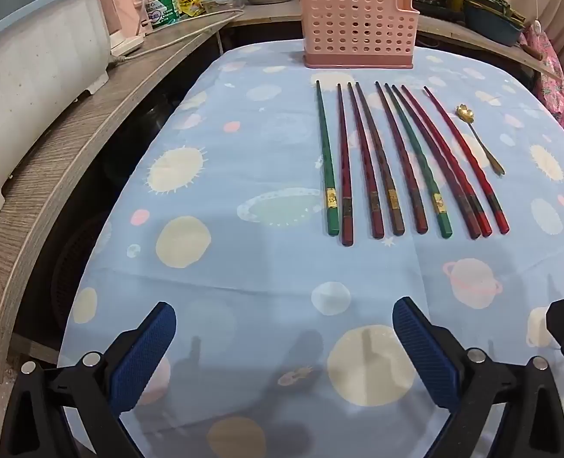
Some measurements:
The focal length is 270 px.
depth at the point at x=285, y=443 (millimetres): 115
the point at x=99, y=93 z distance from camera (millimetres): 276
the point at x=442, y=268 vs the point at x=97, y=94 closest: point at x=442, y=268
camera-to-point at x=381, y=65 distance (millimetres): 342
